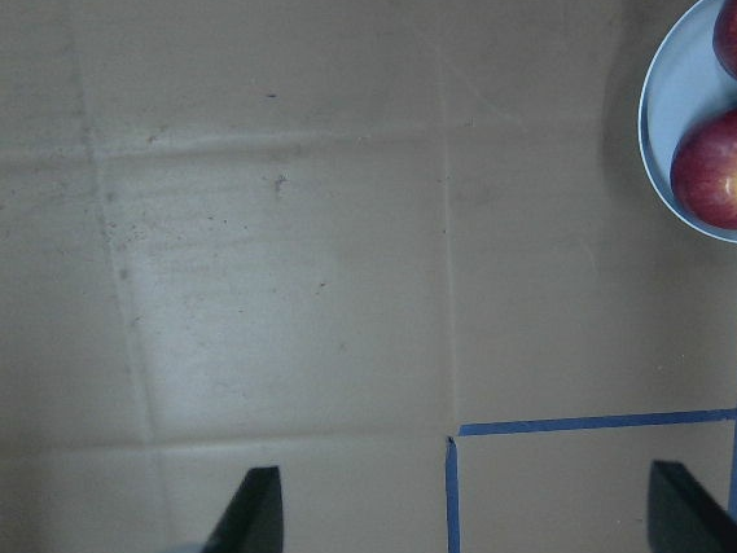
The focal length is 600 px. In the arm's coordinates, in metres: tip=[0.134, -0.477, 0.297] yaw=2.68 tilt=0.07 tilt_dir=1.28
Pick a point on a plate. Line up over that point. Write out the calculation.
Plate: at (689, 87)
Going straight down, the gripper lands at: (431, 273)
Gap right in the picture ≈ 0.182 m
Gap up in the picture ≈ 0.131 m
Picture right, in the arm's axes = (cos(yaw), sin(yaw)) = (cos(2.68), sin(2.68)) = (-0.895, 0.445)
Picture up, in the arm's axes = (-sin(yaw), cos(yaw)) = (-0.445, -0.895)
Move = gap right × picture right + gap up × picture up = 0.182 × (-0.895, 0.445) + 0.131 × (-0.445, -0.895) = (-0.221, -0.036) m
Goal = tip + move = (0.134, -0.477) + (-0.221, -0.036) = (-0.087, -0.513) m
Length of the move = √((-0.221)² + (-0.036)²) = 0.224 m
Lined up before moving (within 0.02 m)? 0.224 ≥ 0.02, so no
